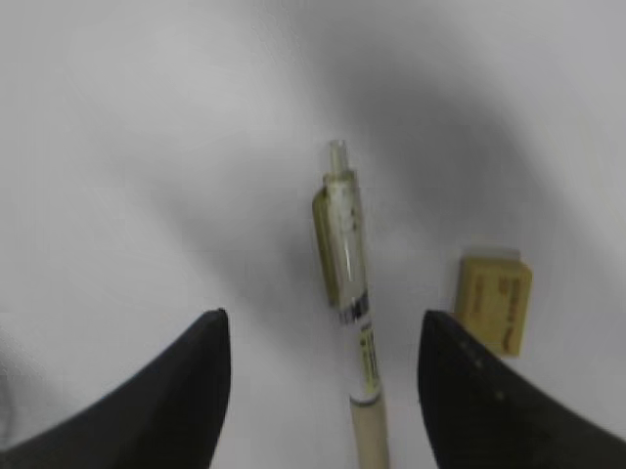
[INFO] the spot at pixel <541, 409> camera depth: 7.6 cm
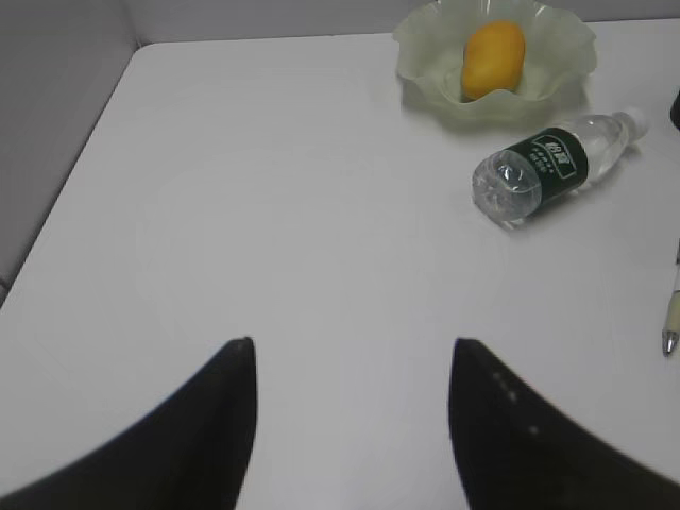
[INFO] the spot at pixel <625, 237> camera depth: 43.3 cm
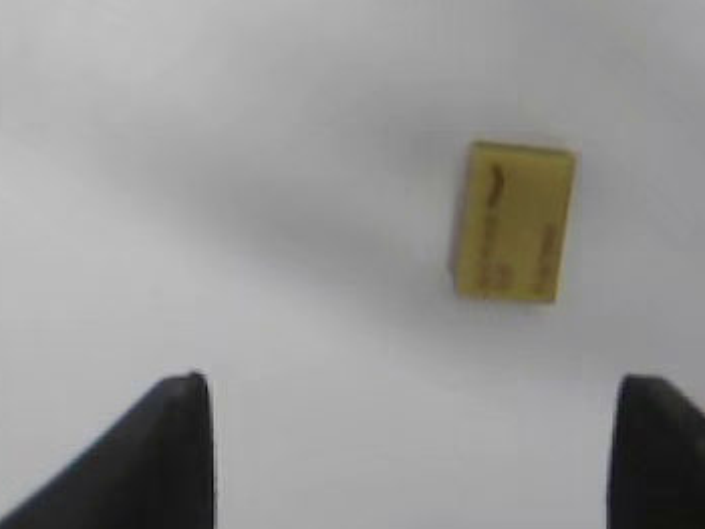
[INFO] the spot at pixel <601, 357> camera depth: 21.9 cm
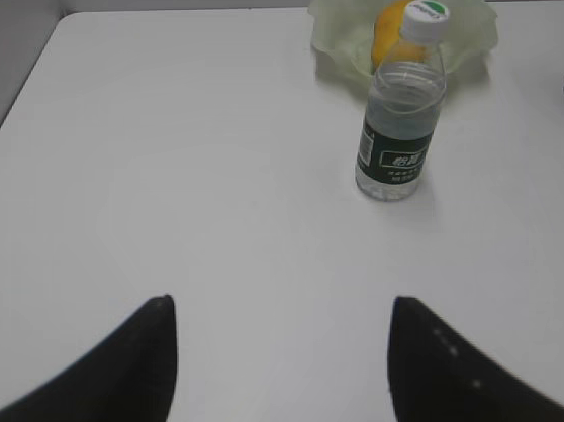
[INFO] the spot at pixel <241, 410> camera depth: 33.3 cm
